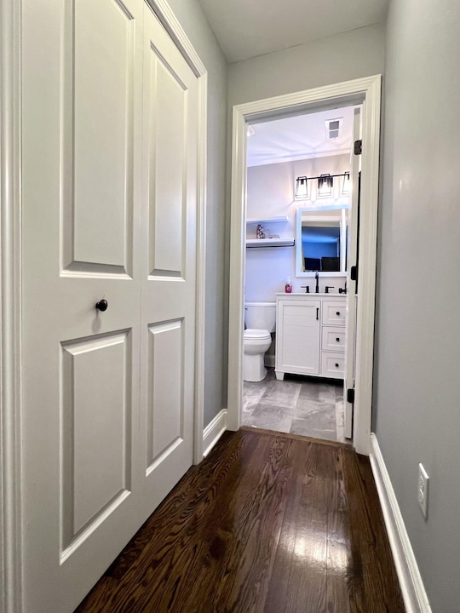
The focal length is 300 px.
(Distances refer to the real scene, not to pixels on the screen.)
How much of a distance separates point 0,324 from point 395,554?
1382 mm

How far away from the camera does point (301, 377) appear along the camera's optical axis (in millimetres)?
3280

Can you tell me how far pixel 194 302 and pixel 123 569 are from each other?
3.46ft

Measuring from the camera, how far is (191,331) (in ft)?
5.04

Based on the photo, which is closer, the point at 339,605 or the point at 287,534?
the point at 339,605

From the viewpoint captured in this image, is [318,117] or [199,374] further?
[318,117]

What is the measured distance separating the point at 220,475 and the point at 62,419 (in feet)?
3.21

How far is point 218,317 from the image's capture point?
1.90 m

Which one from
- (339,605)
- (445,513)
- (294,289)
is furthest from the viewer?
(294,289)

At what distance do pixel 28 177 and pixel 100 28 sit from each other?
0.58 meters

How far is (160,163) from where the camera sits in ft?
3.97

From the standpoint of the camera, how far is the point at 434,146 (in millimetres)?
827

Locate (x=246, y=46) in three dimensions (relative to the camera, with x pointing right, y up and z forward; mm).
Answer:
(99, 1588, 1770)

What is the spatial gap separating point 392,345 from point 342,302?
1.67 meters

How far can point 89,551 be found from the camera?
913 millimetres

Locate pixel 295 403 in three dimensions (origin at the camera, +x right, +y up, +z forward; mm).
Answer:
(540, -804, 2561)

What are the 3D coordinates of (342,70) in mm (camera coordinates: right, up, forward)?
(638, 1354, 1683)

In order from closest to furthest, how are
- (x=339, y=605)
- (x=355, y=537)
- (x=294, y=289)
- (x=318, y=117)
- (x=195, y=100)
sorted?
1. (x=339, y=605)
2. (x=355, y=537)
3. (x=195, y=100)
4. (x=318, y=117)
5. (x=294, y=289)

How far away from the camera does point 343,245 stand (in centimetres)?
337

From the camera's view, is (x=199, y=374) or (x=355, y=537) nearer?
(x=355, y=537)

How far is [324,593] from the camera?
3.13 ft

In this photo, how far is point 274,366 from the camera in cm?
352

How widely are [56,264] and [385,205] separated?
4.98 ft
